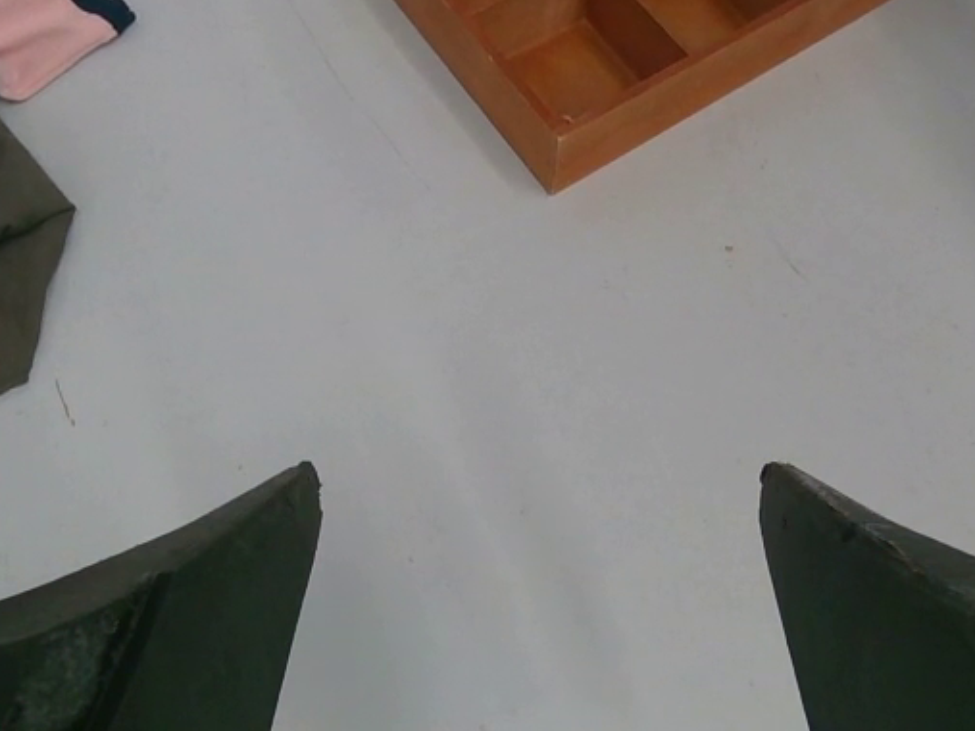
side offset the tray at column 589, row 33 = right: 2.8 cm
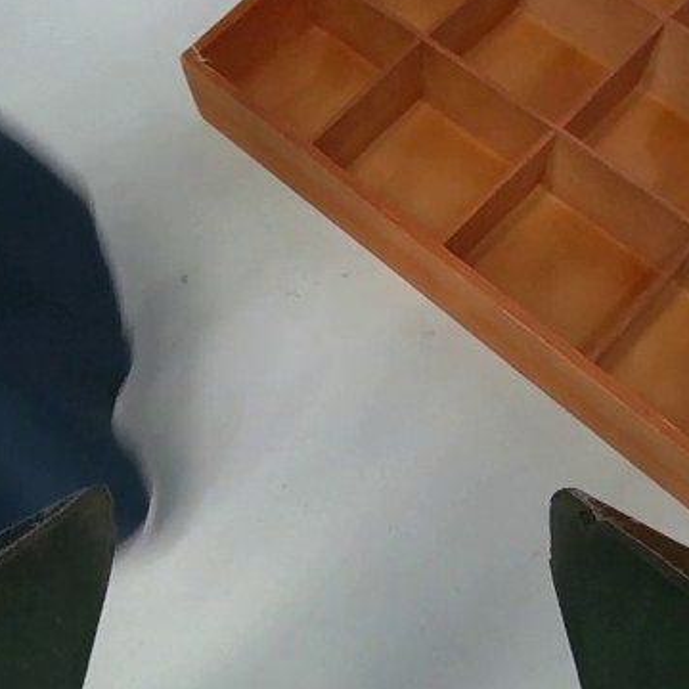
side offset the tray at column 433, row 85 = right: 5.5 cm
